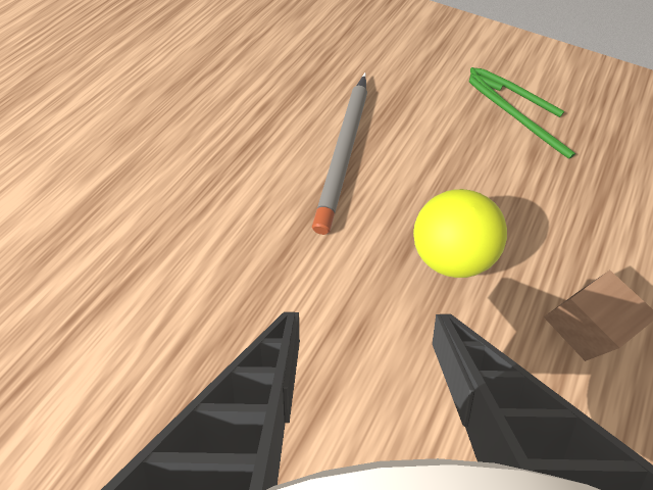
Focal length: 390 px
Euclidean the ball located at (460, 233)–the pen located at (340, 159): 89 mm
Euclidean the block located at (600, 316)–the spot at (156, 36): 340 mm
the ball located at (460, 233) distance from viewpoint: 170 mm
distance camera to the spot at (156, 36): 302 mm
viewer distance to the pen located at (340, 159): 228 mm
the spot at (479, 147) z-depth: 244 mm
